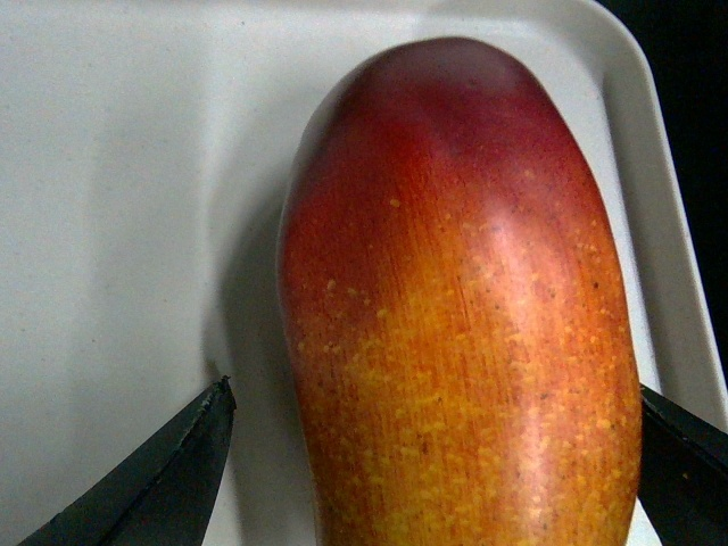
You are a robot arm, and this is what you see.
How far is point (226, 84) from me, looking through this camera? 12.3 cm.
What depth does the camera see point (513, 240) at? 6.2 cm.
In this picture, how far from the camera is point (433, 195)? 6.3 cm.
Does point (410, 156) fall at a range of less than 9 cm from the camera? Yes.
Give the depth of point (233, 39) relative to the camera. 12.5 cm.
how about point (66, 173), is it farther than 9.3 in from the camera No.
